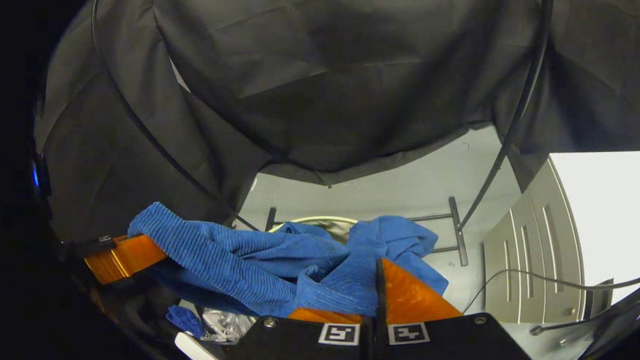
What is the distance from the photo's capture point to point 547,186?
29.4 cm

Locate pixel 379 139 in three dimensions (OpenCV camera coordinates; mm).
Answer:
(261, -202, 985)

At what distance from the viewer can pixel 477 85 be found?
2.541 ft

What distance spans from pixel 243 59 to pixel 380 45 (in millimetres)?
546

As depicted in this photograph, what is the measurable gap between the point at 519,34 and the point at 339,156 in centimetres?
105.3

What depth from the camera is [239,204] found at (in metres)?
1.17

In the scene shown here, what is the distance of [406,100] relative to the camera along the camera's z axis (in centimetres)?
83.0

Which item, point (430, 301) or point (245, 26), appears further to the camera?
point (245, 26)

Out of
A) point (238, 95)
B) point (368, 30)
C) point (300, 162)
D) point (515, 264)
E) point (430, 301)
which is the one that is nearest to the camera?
point (430, 301)

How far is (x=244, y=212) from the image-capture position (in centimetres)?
114.2

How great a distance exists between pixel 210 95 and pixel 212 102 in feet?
0.14

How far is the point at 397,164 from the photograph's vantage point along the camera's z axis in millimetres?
1037

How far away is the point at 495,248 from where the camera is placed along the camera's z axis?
0.57m

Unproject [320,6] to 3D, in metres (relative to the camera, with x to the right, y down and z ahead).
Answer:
(-0.048, -0.686, 0.599)

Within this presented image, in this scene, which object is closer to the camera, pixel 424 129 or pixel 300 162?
pixel 424 129

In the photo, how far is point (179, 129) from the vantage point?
0.87 m

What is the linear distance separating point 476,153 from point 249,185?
1206 millimetres

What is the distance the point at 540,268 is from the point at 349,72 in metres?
0.91

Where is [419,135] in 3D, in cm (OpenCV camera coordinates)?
(45.8, -23.2, 97.8)

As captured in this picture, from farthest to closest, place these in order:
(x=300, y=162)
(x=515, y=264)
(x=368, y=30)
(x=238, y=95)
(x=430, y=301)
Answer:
(x=300, y=162)
(x=238, y=95)
(x=368, y=30)
(x=515, y=264)
(x=430, y=301)

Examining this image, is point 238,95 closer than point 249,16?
No

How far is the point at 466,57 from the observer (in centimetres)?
65.5

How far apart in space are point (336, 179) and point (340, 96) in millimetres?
442
